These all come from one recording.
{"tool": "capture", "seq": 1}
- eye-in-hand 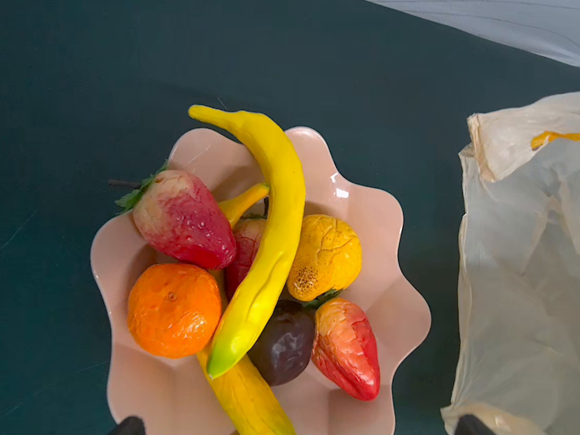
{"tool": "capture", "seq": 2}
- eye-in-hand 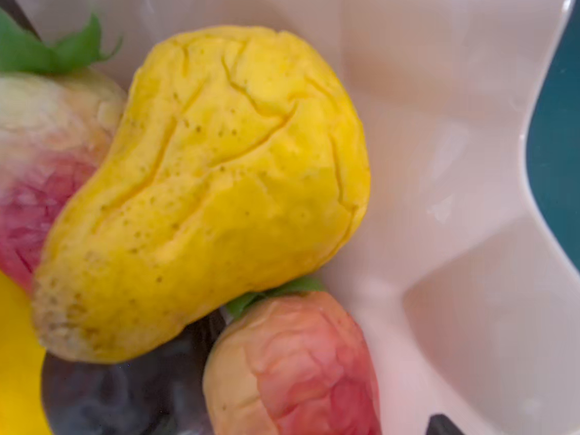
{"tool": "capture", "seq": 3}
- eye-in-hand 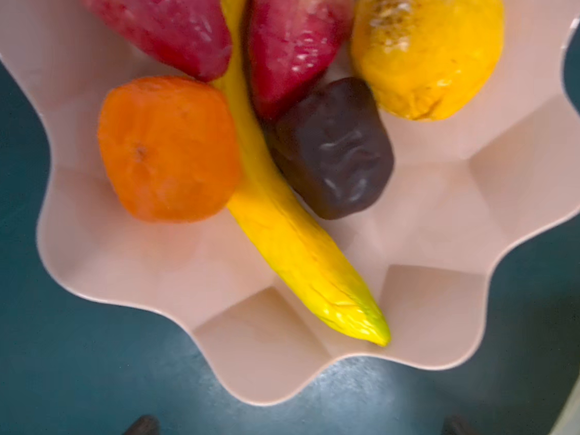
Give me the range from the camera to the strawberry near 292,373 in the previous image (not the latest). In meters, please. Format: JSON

{"value_m": 0.082}

